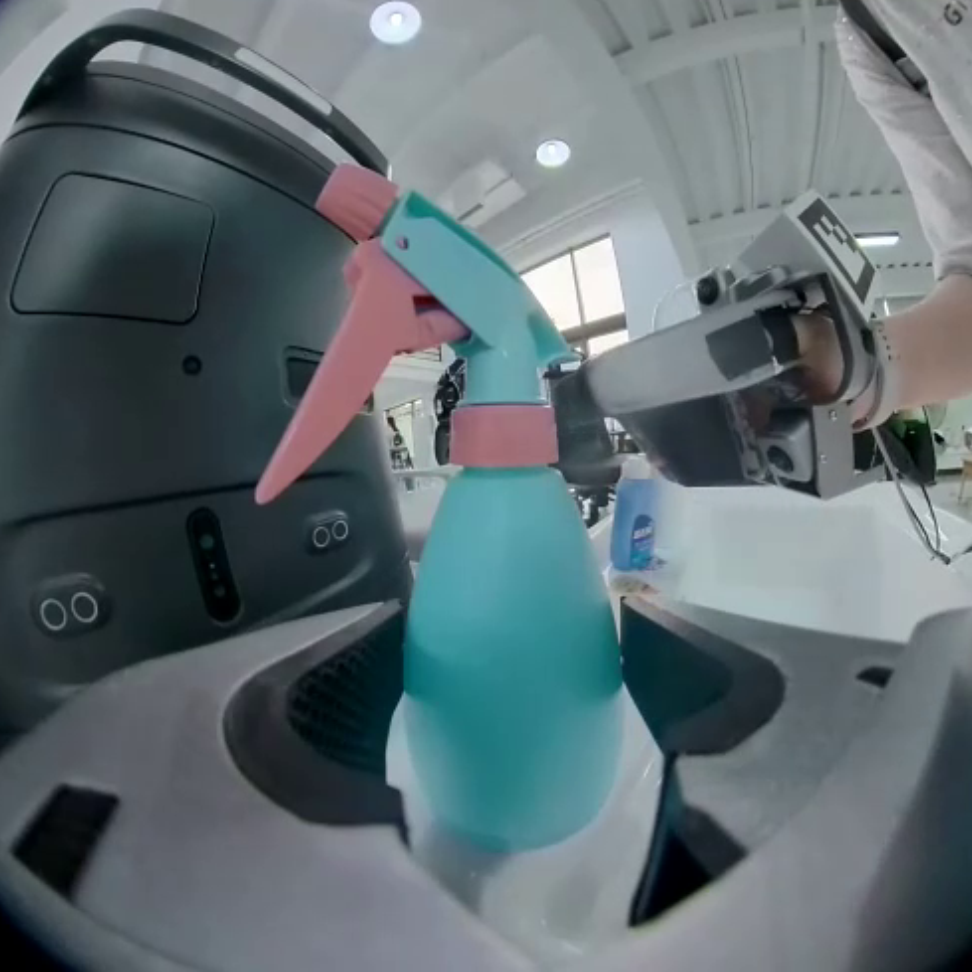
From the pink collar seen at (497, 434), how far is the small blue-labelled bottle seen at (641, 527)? about 246 millimeters
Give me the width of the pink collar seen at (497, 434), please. about 17 millimeters
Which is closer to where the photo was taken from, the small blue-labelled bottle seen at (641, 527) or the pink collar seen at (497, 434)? the pink collar
